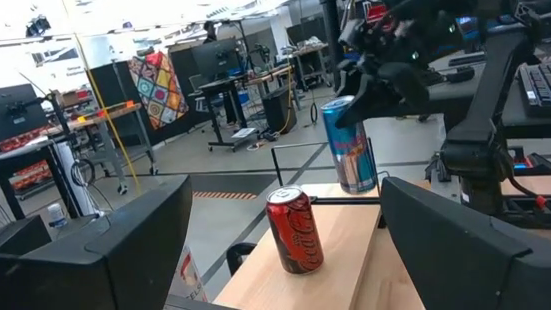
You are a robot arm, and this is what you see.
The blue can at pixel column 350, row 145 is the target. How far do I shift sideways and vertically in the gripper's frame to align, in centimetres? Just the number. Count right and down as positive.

[12.3, 12.2]

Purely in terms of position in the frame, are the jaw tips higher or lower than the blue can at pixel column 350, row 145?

lower

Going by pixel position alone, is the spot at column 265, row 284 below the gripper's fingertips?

yes

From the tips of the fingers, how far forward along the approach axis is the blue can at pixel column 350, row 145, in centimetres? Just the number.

33.9

